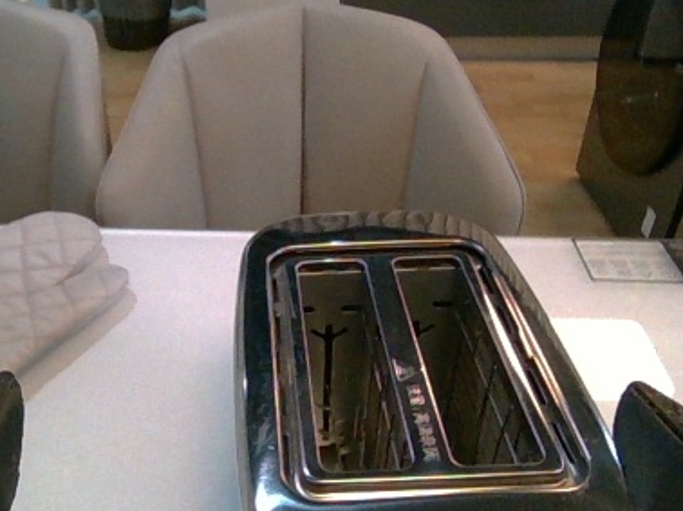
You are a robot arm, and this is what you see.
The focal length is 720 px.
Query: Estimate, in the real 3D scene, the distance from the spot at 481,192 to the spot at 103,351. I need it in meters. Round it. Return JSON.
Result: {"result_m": 0.47}
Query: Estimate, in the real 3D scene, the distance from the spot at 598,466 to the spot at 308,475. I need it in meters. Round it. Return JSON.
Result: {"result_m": 0.11}
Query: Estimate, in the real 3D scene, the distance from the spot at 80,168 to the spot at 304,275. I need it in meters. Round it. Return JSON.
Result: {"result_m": 0.56}
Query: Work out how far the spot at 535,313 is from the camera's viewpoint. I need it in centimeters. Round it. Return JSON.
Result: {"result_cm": 38}
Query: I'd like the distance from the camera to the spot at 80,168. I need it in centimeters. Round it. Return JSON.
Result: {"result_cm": 86}
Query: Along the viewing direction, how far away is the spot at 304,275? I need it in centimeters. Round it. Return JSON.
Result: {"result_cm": 40}
